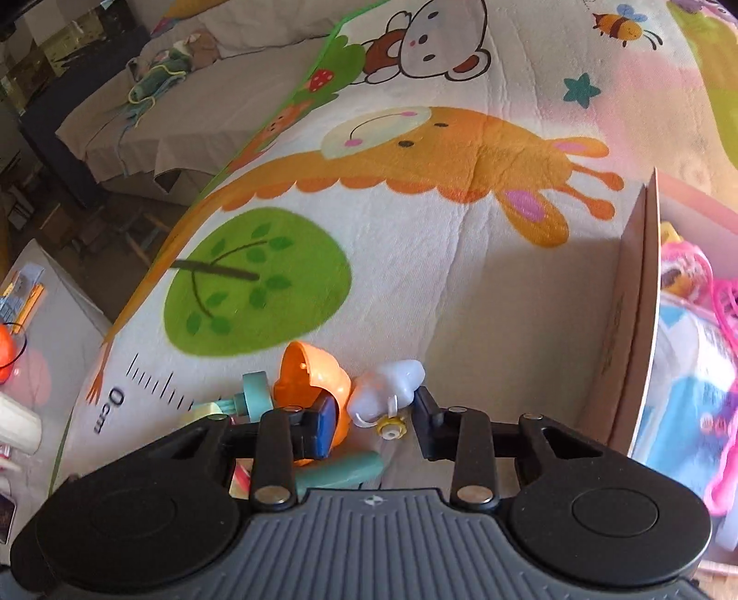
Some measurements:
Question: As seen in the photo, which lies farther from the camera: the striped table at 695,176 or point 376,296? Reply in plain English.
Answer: I don't see any striped table in this image.

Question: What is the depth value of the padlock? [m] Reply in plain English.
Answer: There isn't a padlock in this view.

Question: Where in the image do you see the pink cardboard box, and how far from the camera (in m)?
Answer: 638,323, 0.112 m

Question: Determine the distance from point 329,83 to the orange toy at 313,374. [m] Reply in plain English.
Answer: The vector from point 329,83 to the orange toy at 313,374 has a length of 0.595 m.

